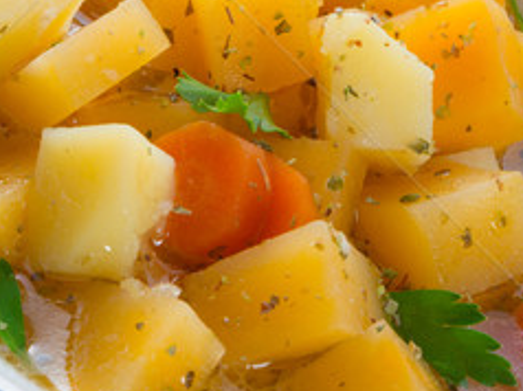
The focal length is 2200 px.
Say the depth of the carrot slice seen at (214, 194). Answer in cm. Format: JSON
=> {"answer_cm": 33}
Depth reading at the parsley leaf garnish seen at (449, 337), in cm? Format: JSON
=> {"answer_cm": 32}
